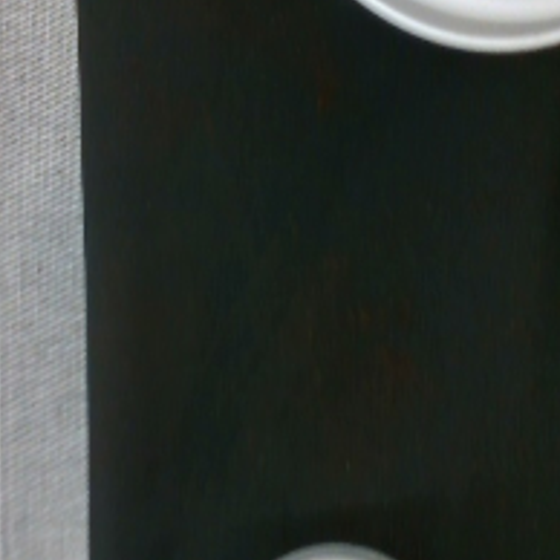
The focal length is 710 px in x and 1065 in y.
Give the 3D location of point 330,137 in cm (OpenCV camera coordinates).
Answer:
(2.6, -4.8, 35.9)

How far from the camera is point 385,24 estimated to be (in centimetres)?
36.5

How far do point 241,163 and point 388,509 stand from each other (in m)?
0.135

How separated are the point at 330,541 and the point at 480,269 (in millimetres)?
116

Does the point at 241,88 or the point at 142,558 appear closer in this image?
the point at 142,558

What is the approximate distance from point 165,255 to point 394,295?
0.374 feet

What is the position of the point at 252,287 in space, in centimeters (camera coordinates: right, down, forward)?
(-1.4, 0.2, 35.1)

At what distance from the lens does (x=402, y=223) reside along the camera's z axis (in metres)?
0.357

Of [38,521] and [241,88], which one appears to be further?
[241,88]

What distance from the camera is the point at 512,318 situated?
35.4 centimetres

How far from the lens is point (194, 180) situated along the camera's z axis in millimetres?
354

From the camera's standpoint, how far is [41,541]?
0.337 metres

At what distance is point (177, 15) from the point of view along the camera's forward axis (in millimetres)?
361

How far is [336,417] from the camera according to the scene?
347 mm

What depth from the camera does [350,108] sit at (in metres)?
0.361

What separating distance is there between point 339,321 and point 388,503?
63 millimetres

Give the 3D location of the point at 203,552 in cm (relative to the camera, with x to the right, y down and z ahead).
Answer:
(-3.6, 8.7, 33.8)

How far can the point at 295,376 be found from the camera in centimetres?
34.8

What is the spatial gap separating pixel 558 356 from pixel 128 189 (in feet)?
0.721

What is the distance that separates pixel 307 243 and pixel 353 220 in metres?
0.025
